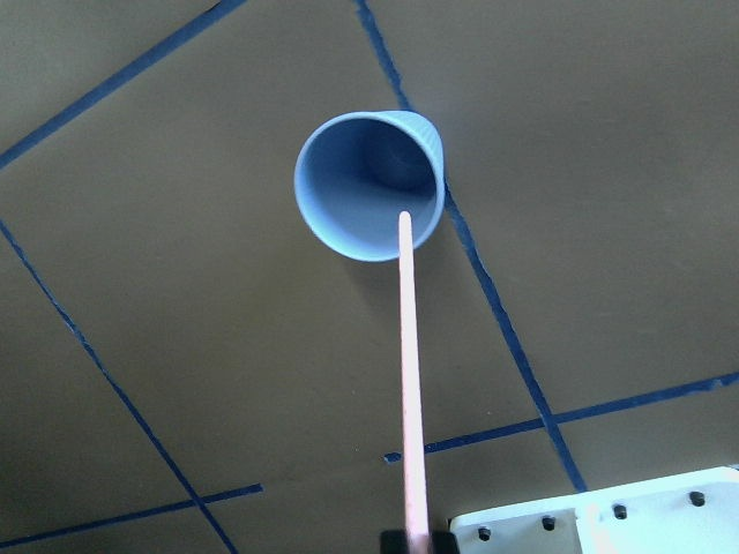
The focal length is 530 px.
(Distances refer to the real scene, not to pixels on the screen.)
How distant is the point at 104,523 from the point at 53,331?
0.278 m

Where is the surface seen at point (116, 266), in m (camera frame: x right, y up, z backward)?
(-0.234, 0.009, -0.491)

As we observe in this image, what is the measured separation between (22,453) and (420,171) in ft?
1.971

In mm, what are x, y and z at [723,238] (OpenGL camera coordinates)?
(235, 25, -356)

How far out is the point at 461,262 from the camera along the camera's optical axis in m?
0.407

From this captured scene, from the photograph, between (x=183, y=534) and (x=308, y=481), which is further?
(x=183, y=534)

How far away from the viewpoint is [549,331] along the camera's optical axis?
0.413 meters

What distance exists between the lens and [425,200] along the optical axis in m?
0.353

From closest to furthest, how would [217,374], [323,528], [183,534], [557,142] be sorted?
1. [557,142]
2. [217,374]
3. [323,528]
4. [183,534]

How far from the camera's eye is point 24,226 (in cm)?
49.8

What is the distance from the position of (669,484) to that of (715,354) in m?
0.123

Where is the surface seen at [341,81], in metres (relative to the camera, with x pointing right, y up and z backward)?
(-0.021, 0.136, -0.374)

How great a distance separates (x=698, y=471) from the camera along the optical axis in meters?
0.432

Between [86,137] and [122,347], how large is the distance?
20.6 centimetres

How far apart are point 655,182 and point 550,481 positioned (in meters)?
0.272

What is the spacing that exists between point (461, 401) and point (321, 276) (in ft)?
0.527

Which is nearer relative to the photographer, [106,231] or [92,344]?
[106,231]

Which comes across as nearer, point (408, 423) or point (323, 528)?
point (408, 423)

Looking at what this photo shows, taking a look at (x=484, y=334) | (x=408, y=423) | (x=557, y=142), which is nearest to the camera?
(x=408, y=423)

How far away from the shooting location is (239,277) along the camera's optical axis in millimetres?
462

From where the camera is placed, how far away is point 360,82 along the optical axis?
0.371 meters

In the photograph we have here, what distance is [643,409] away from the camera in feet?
1.382

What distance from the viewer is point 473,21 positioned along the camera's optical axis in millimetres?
339
